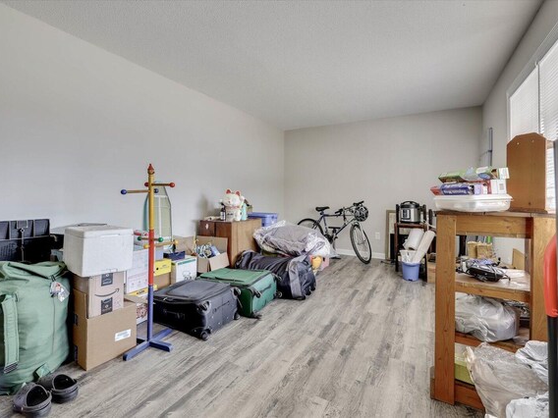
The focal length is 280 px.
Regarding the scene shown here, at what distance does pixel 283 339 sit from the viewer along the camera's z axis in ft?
7.16

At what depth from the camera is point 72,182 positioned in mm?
2429

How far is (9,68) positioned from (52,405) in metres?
2.31

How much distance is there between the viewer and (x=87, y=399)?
1.51m

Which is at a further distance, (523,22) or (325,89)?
(325,89)

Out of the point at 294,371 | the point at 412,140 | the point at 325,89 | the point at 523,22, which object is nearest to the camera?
the point at 294,371

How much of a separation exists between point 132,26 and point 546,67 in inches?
126

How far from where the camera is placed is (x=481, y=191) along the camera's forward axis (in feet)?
4.50

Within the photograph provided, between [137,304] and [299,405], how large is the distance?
141cm

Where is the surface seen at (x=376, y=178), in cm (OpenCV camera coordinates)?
(174, -55, 500)

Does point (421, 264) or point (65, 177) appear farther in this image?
point (421, 264)

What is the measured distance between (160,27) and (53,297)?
7.06 feet

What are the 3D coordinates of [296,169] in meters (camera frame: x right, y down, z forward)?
(0.35, -0.82, 5.75)

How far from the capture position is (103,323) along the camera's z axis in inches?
71.7

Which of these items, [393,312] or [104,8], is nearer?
[104,8]

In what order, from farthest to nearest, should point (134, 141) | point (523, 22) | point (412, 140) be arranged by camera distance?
point (412, 140) > point (134, 141) > point (523, 22)

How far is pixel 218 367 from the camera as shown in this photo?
1.81 m

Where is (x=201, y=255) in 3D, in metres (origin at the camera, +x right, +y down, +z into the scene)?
(-0.91, 0.55, 3.28)

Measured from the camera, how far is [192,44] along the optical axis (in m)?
2.53

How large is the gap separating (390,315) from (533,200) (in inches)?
62.9

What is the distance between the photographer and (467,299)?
166 cm

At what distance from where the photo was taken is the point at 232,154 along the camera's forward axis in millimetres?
4362

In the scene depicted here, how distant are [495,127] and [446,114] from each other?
1.19 m
